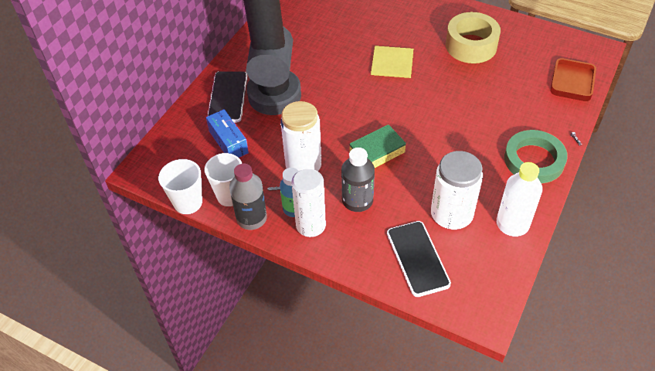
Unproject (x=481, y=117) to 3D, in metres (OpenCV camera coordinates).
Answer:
(0.310, -0.136, 1.436)

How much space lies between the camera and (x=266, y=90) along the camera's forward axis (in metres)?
1.43

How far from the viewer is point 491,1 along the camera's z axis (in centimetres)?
310.0

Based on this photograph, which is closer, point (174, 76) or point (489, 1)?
point (174, 76)

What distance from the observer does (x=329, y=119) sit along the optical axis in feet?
4.74

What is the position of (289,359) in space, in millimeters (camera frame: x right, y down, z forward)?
(-113, 511, 2104)

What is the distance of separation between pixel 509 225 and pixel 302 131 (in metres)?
0.40

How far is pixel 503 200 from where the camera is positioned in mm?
1219

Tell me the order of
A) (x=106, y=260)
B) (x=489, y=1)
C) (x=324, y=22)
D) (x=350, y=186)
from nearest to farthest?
(x=350, y=186), (x=324, y=22), (x=106, y=260), (x=489, y=1)

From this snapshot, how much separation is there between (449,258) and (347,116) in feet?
1.25

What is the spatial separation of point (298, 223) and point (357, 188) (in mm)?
119

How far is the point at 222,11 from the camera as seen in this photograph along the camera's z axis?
1531mm

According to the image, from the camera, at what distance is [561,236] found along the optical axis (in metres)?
2.35

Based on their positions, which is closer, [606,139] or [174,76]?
[174,76]

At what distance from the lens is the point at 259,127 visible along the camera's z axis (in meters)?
1.43

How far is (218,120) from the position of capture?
1.39 m

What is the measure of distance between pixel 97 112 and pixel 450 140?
0.67m
